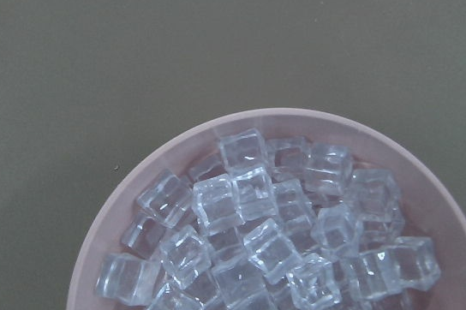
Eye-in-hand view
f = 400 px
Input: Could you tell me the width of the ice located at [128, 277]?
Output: 1.1 inches or so.
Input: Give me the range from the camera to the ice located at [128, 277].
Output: 8.2 inches from the camera.
